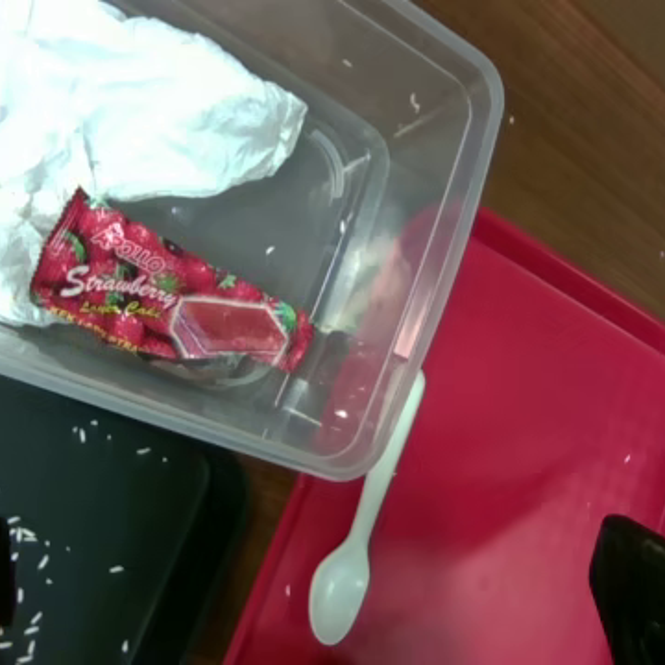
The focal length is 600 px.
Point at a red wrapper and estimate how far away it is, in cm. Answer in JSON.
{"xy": [167, 294], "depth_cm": 28.6}
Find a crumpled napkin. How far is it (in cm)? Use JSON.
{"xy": [84, 111], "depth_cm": 26.6}
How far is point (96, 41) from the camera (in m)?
0.27
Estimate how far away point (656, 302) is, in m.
0.43
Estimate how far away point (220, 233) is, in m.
0.31
